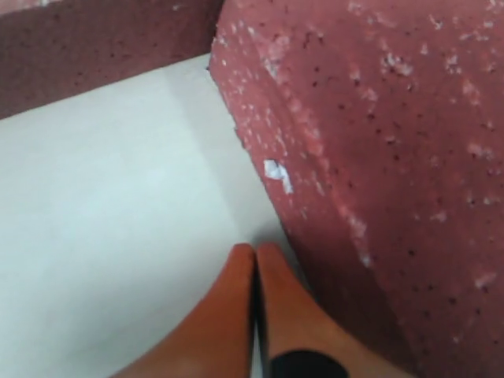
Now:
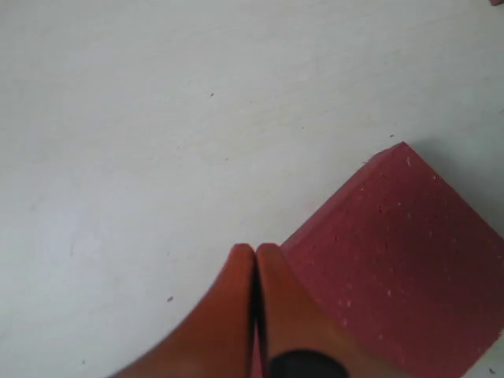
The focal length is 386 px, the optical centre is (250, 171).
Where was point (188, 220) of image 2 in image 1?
out of view
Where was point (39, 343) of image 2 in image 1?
out of view
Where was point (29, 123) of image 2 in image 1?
out of view
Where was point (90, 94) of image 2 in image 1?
out of view
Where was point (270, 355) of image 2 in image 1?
on the gripper
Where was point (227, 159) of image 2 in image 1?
out of view
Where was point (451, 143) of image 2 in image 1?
out of view
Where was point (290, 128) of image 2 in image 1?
out of view
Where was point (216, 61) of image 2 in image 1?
out of view
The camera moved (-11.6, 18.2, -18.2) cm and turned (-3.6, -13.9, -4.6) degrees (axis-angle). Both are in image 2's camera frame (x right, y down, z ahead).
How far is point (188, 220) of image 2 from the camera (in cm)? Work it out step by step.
In image 1: out of view, so can't triangulate
Depth ≈ 28.0 cm
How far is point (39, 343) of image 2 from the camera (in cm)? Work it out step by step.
In image 1: out of view, so can't triangulate
Depth ≈ 27.0 cm
